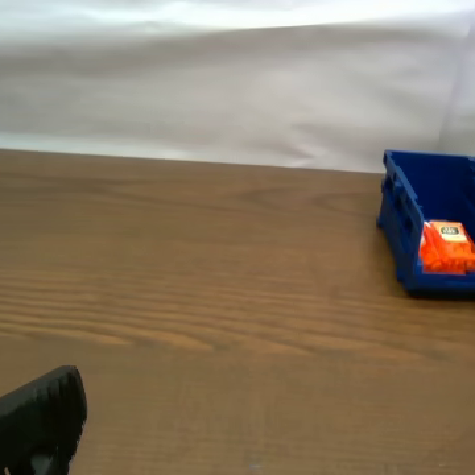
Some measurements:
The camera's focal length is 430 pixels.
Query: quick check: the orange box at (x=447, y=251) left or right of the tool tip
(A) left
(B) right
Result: B
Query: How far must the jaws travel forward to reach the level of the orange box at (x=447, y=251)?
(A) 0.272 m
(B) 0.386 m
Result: A
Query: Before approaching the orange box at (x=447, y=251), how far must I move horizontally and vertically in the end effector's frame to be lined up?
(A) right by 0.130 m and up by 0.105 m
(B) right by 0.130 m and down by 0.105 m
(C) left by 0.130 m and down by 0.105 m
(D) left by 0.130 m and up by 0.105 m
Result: B
